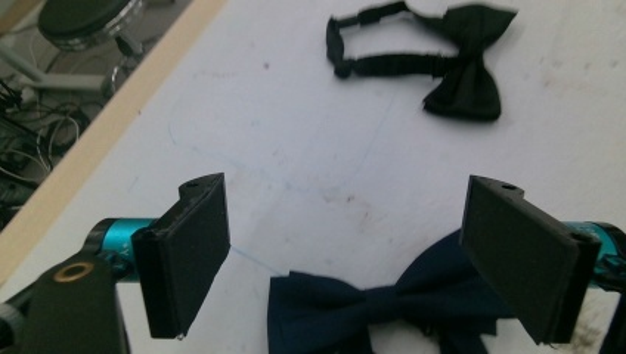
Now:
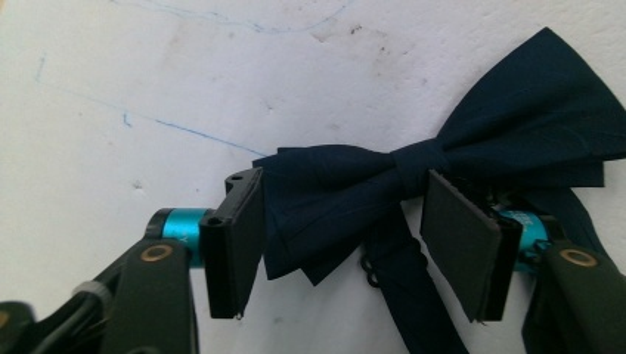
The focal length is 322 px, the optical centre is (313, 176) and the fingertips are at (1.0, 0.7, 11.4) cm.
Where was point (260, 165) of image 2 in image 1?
[275, 281]
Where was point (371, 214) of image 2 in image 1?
[345, 331]
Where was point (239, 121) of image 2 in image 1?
[265, 246]
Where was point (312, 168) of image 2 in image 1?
[311, 290]
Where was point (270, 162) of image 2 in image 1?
[283, 281]
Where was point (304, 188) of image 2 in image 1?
[302, 303]
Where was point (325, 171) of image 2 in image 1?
[319, 294]
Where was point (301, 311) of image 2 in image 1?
out of view
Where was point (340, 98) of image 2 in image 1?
[335, 242]
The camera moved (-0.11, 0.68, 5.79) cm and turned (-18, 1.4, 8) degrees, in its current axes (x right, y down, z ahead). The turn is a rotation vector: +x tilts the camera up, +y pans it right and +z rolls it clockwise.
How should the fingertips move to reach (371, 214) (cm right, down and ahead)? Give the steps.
Same point in image 1: (345, 331)
Lens distortion: small
Without the rotation = (345, 331) rotated by (18, -1.4, -8) degrees = (347, 215)
Parallax in x = 347 - 371 = -24 px
Pixels from centre = 347 - 313 = 34 px
Depth = (focal length * move right - pixels from centre * move ahead) / parallax = (322 * (-0.11) - 34 * 5.79) / (-24) = (-35.42 - 196.86) / (-24) = -232.28 / (-24) = 9.7 cm
Right of the camera = (x - centre x) * depth / focal length = (371 - 313) * 9.7 / 322 = 1.7 cm
Down from the camera = (y - centre y) * depth / focal length = (214 - 176) * 9.7 / 322 = 1.1 cm
Offset = (right, down, depth) - fingertips = (1.7, 1.1, 9.7) - (1.0, 0.7, 11.4) = (0.7, 0.4, -1.7) cm
Is that point where the fingertips would close? yes
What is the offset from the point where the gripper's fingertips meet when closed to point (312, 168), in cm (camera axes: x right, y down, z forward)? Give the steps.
Same point in image 1: (311, 290)
Lens distortion: small
Without the rotation = (311, 290) rotated by (18, -1.4, -8) degrees = (312, 184)
Parallax in y = 184 - 168 = 16 px
Pixels from centre = 184 - 176 = 8 px
Depth = (focal length * move down - pixels from centre * move ahead) / parallax = (322 * 0.68 - 8 * 5.79) / 16 = (218.96 - 46.32) / 16 = 172.64 / 16 = 10.8 cm
Right of the camera = (x - centre x) * depth / focal length = (312 - 313) * 10.8 / 322 = 0.0 cm
Down from the camera = (y - centre y) * depth / focal length = (168 - 176) * 10.8 / 322 = -0.3 cm
Offset = (right, down, depth) - fingertips = (0.0, -0.3, 10.8) - (1.0, 0.7, 11.4) = (-1.0, -1.0, -0.6) cm
Is that point where the fingertips would close? maybe
